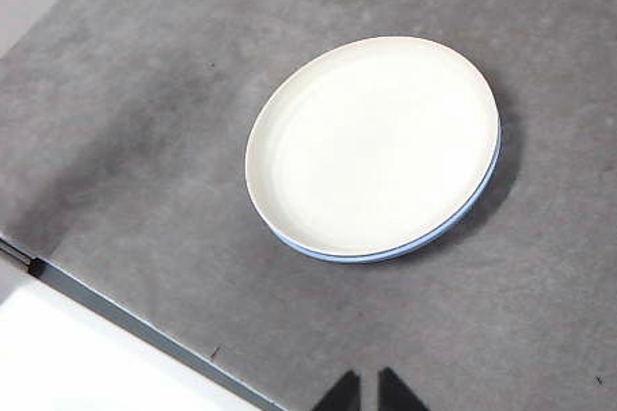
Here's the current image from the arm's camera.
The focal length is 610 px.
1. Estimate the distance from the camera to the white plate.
49.9 centimetres
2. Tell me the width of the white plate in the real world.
20.1 centimetres
